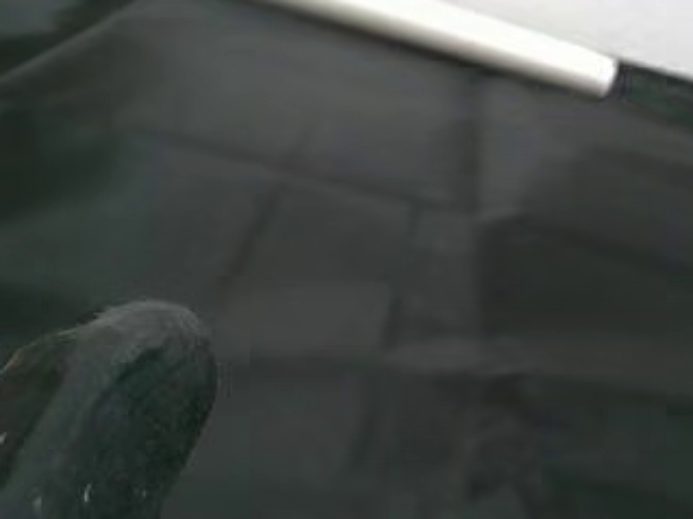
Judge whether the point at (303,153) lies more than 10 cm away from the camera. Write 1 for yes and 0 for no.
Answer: 1
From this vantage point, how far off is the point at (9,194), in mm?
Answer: About 269 mm.
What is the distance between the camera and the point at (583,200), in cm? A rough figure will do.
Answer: About 38 cm.
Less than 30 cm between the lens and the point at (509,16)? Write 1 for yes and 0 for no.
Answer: 0
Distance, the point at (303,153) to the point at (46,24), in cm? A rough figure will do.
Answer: About 16 cm.
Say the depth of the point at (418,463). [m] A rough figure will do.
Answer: About 0.20 m.
